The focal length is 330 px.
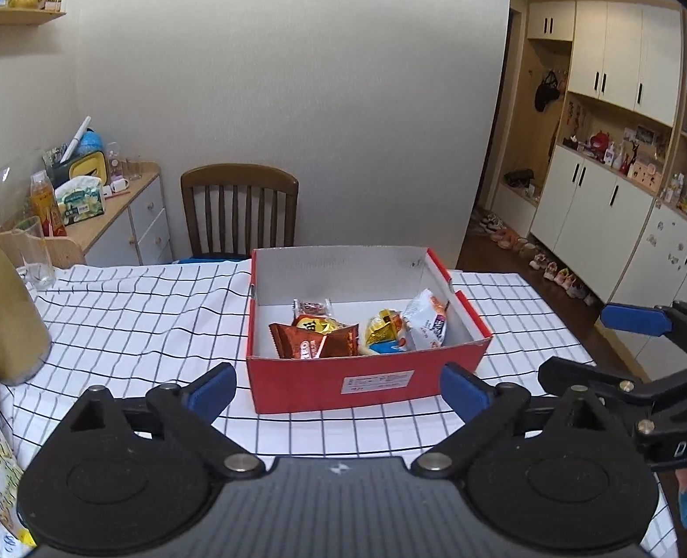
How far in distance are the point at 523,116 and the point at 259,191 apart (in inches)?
104.70

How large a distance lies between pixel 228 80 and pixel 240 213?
50.1cm

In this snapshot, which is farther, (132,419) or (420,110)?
(420,110)

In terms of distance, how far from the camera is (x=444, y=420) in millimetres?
378

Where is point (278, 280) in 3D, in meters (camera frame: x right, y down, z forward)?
(-0.100, 0.003, 0.500)

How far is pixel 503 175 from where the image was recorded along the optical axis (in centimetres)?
279.0

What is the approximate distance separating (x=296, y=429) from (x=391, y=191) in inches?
42.23

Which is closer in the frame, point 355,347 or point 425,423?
point 425,423

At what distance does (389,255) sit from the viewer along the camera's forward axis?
0.52 metres

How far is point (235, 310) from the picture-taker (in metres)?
0.51

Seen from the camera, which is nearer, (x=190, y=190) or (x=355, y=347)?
(x=355, y=347)

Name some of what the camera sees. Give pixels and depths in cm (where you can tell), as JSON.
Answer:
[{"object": "wooden chair", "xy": [238, 210], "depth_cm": 117.7}, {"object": "red cardboard box", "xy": [368, 384], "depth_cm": 35.5}, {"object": "table", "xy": [122, 311], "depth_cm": 46.6}, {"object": "small clear-wrapped sweet", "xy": [312, 307]}, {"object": "copper-brown packet", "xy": [313, 341], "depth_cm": 35.9}, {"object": "white bag", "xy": [425, 322], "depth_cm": 43.1}]

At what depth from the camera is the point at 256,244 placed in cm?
123.2

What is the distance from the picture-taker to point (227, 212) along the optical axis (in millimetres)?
1180

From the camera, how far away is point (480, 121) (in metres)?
1.13

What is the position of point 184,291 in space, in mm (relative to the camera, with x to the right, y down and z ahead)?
(-279, 22, 531)

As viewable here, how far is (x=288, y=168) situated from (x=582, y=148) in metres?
2.20

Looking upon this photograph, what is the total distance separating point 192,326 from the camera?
45.9 centimetres
